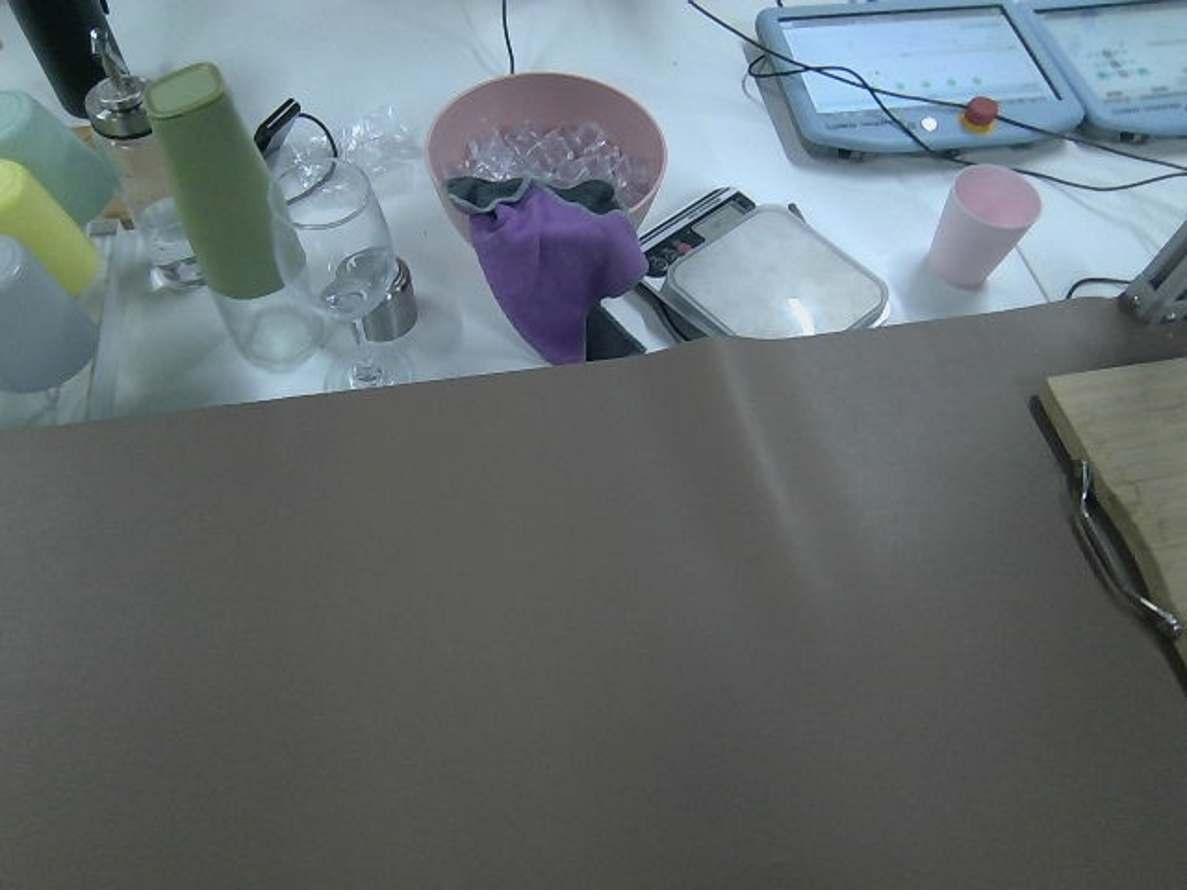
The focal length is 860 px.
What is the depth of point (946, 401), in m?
0.580
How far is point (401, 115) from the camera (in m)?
0.853
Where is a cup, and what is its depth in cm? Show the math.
Position in the image: (991, 208)
Edge pixels: (949, 200), (1009, 249)
Size in the image = sqrt((1009 - 949)**2 + (249 - 200)**2) = 77 px
True size ~ 6.5 cm
Distance from the camera = focal length * true size / size in the image = 860 * 6.5 / 77 = 72.6 cm
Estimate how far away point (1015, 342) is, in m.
0.610
